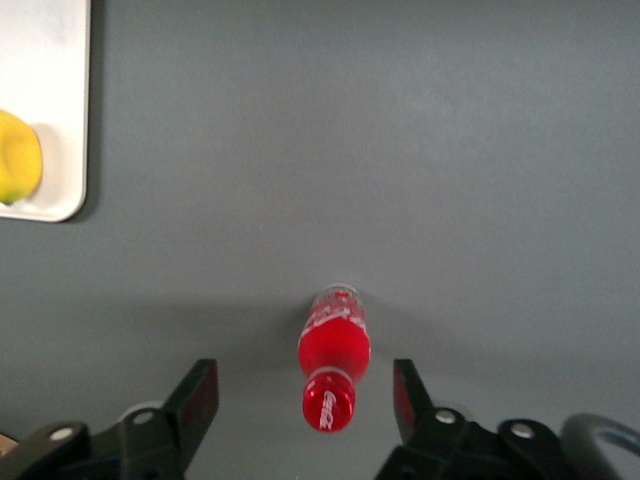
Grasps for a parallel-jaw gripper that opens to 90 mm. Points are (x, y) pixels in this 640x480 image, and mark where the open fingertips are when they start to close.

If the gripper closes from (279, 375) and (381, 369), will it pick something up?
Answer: Yes

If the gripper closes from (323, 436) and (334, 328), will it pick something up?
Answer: Yes

